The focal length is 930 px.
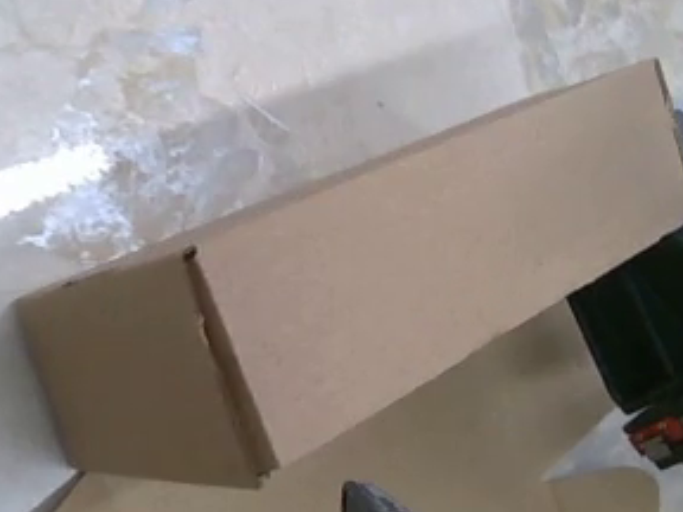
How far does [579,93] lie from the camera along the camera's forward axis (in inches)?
10.46

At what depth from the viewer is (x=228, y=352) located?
183 mm

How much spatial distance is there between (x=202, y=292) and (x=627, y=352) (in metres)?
0.18

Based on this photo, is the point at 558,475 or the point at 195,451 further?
the point at 558,475

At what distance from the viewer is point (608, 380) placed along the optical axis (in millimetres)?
313

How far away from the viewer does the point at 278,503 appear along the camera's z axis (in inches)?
11.45

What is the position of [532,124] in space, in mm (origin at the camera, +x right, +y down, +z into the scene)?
(48, -33, 251)

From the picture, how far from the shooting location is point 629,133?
0.915 ft

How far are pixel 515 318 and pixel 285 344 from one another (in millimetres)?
72

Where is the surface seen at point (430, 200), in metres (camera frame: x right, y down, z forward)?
(0.020, -0.013, 0.223)

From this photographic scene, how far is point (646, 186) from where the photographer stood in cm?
28.1

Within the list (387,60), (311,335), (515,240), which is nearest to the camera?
(311,335)

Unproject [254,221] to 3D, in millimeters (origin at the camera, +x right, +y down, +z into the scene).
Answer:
(-18, -7, 191)

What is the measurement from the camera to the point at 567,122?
26.1cm

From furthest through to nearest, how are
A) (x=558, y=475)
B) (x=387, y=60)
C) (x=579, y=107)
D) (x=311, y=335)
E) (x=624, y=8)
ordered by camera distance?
(x=624, y=8) → (x=558, y=475) → (x=387, y=60) → (x=579, y=107) → (x=311, y=335)

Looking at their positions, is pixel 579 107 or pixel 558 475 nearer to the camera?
pixel 579 107

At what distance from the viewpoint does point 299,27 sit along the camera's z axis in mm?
329

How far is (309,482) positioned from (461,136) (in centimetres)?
12.8

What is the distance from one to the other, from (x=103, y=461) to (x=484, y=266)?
0.359 feet

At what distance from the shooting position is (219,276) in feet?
0.60

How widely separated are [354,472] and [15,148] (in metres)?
0.15

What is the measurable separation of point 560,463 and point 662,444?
0.301ft

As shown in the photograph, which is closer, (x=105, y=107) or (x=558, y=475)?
(x=105, y=107)
